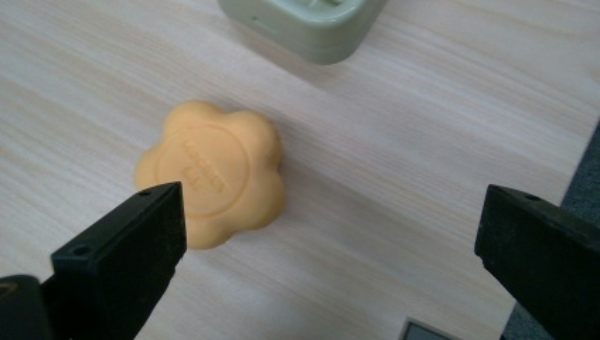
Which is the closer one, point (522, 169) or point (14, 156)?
point (522, 169)

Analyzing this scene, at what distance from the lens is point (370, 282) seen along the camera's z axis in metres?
0.15

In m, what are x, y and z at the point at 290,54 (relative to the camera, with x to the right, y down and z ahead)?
(-0.004, -0.061, 0.160)

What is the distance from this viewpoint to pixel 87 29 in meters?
0.17

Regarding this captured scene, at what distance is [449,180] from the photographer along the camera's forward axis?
0.15 metres

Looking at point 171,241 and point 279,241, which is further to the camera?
point 279,241

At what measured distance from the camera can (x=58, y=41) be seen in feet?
0.56

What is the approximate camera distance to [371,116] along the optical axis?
154mm

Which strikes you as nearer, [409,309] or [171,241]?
[171,241]

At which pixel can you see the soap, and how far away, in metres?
(212,183), 0.121 metres

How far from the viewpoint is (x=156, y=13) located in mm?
169

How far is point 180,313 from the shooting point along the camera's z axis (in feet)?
0.51

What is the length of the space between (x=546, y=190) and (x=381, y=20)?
11.6cm

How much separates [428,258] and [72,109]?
20.2cm

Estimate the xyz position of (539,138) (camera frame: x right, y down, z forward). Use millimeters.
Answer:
(117, -16, 147)

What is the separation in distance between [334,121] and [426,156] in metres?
0.05

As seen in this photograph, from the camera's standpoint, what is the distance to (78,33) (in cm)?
17.1

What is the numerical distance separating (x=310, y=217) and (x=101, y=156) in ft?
0.38
